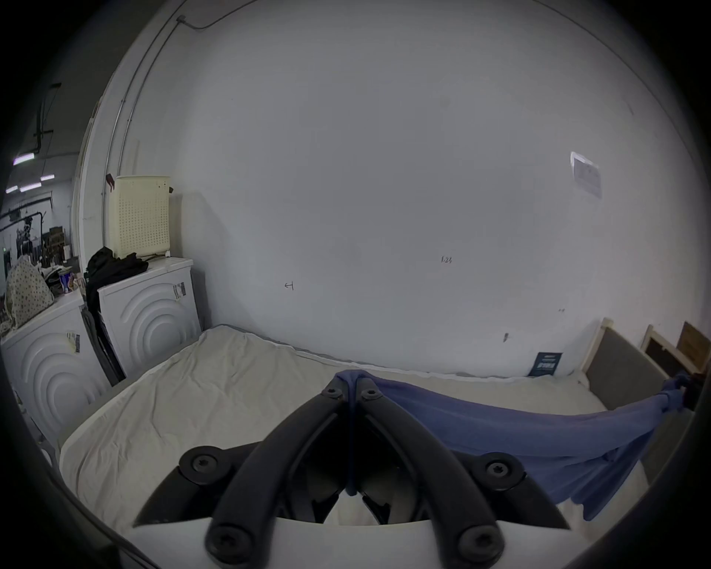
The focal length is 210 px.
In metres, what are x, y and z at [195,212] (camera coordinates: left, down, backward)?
(0.945, -0.435, -0.962)

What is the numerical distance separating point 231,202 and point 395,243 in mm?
820

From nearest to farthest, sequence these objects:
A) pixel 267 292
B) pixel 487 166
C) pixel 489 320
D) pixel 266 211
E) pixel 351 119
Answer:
pixel 487 166 → pixel 351 119 → pixel 489 320 → pixel 266 211 → pixel 267 292

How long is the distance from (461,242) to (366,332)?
522 millimetres

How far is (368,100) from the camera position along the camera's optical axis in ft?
2.004

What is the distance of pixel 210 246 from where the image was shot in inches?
38.90

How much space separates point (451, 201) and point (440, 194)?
0.047m

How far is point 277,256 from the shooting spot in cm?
88.9

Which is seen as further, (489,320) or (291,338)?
(291,338)

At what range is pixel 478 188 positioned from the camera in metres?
0.622

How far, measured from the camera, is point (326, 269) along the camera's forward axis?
0.847 metres

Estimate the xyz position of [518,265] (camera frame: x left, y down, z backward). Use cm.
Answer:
(-62.7, -7.7, -65.3)

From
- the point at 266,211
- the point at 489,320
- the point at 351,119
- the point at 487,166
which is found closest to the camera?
the point at 487,166

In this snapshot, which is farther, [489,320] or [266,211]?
[266,211]

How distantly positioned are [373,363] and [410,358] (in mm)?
169

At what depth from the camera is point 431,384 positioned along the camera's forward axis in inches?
28.42

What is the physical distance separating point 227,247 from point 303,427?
113.5cm

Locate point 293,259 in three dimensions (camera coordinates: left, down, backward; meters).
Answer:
(0.265, -0.112, -0.872)

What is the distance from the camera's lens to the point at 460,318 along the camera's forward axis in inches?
30.04

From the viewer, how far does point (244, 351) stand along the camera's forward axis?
31.24 inches

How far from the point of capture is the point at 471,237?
67.7 cm

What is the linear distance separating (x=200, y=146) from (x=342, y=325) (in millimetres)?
1326

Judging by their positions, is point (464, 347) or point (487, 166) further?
point (464, 347)
